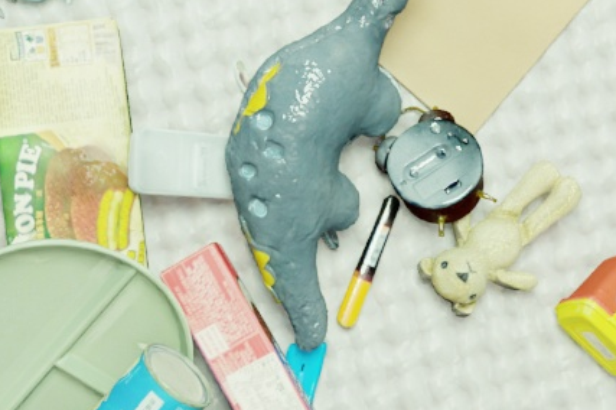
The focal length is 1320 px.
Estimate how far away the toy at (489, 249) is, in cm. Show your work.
Endpoints: (435, 291), (580, 186)
Actual span ~ 15.6 cm
Apparent span = sqrt((580 - 435)**2 + (291 - 186)**2) = 179 px
Depth = focal length * actual span / apparent span = 1320 * 15.6 / 179 = 115.0 cm
